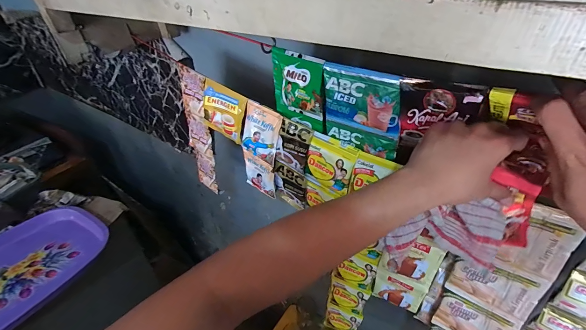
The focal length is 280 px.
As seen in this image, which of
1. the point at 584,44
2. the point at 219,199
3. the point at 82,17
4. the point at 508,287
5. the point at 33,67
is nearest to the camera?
the point at 584,44

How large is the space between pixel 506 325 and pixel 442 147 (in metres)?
0.361

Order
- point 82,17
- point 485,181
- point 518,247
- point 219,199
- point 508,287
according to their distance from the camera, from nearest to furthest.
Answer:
1. point 485,181
2. point 518,247
3. point 508,287
4. point 82,17
5. point 219,199

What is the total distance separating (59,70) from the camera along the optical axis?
4.776ft

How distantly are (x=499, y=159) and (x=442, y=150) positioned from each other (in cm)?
5.4

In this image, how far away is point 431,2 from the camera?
177 millimetres

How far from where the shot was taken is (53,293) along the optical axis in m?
0.610

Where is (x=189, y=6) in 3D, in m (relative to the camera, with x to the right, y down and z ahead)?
(-0.107, -0.162, 0.292)

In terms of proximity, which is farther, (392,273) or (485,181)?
(392,273)

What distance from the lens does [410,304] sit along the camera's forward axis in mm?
576

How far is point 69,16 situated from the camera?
20.59 inches

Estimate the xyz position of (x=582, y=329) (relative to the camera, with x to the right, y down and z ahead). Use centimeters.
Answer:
(38.6, 21.9, 37.9)

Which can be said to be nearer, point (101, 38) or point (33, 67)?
point (101, 38)

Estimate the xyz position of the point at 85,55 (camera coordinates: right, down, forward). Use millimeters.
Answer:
(-420, -221, 575)

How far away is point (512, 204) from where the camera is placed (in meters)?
0.345

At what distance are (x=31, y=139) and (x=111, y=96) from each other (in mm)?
379

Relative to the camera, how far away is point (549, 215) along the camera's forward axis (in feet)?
1.096

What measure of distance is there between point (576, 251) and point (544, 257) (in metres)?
0.032

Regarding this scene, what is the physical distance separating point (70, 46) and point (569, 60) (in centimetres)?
73.4

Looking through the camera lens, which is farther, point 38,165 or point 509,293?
point 38,165

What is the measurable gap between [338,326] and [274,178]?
1.460ft

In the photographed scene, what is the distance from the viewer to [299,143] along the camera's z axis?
494 millimetres

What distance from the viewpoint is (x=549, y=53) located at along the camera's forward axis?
15.8 cm
